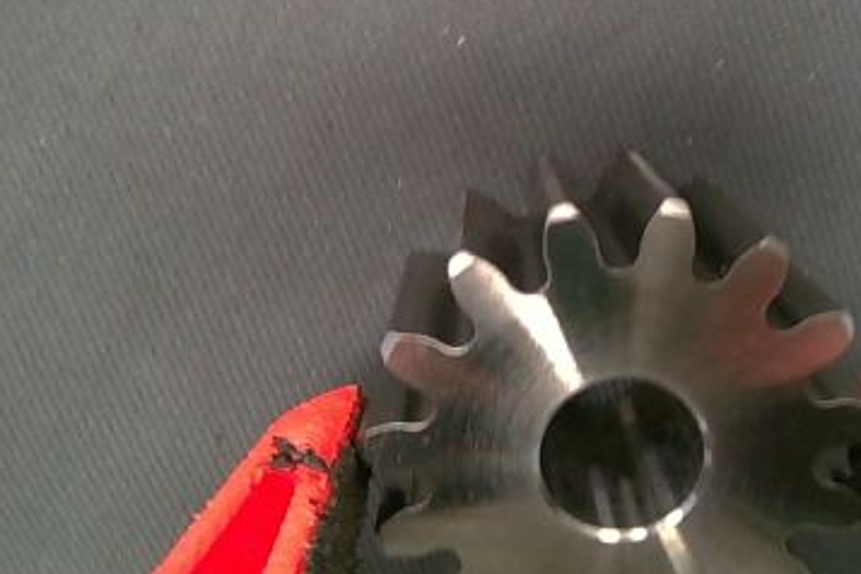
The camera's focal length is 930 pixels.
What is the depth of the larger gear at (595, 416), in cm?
8.6
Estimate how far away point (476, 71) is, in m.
0.112
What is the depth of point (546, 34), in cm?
11.2
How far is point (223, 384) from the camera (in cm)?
11.9
